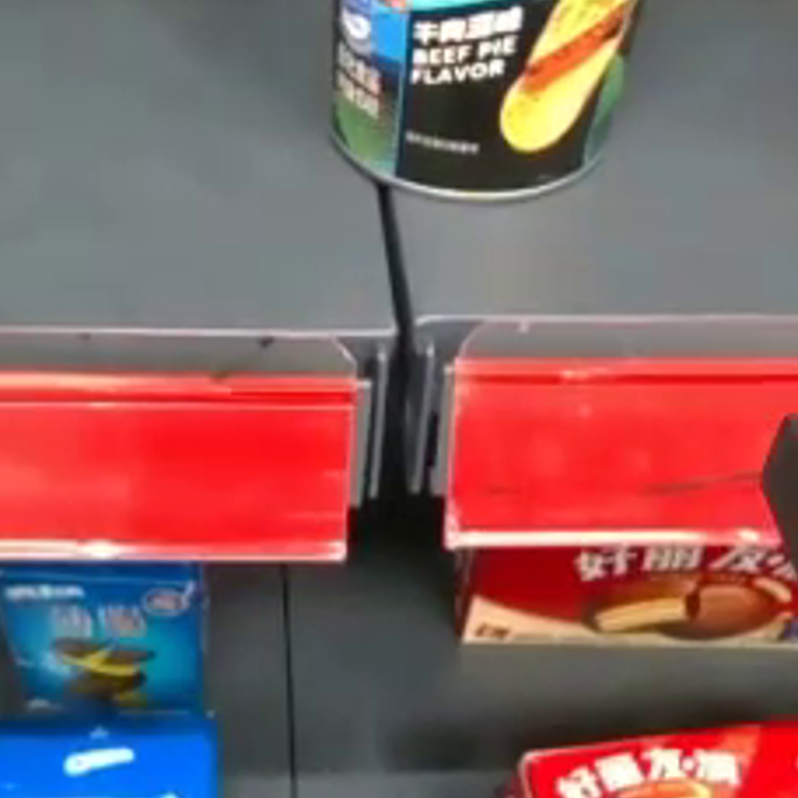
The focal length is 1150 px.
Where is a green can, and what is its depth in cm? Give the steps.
Pixel: (502, 12)
Edge pixels: (337, 26), (631, 26)
Size in pixels = 631 - 337 = 294 px
Real size ~ 6.2 cm
Distance = focal length * real size / size in pixels = 1150 * 6.2 / 294 = 24.3 cm
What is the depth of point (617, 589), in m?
0.623
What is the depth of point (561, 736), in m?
0.629
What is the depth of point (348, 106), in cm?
26.3
